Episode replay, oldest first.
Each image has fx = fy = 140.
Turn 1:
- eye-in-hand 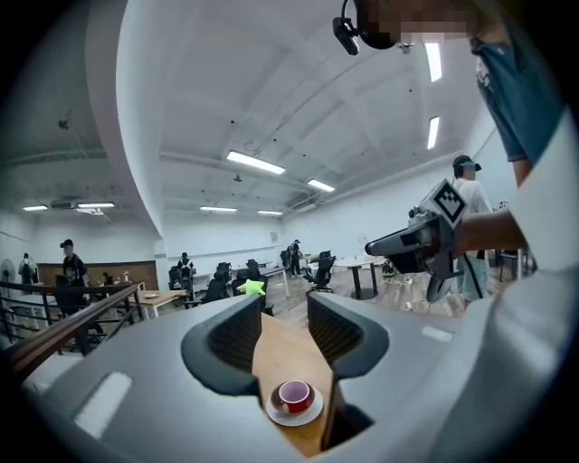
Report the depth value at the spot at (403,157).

3.23 m.

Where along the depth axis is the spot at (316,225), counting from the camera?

6.14 m.

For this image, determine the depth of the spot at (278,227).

7.41 m.

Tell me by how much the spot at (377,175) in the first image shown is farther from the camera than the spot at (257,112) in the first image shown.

2.03 m.

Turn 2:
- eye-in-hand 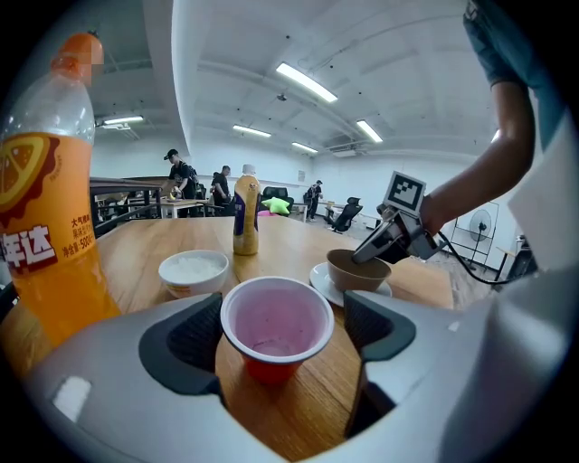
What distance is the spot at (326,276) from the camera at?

0.27 m.

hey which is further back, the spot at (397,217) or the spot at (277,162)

The spot at (277,162).

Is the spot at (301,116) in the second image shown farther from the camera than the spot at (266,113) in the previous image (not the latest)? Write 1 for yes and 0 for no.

1

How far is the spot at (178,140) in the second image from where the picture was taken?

2.42 m.

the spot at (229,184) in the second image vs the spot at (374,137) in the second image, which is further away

The spot at (229,184) in the second image.

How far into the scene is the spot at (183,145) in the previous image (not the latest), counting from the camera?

2.27 m.

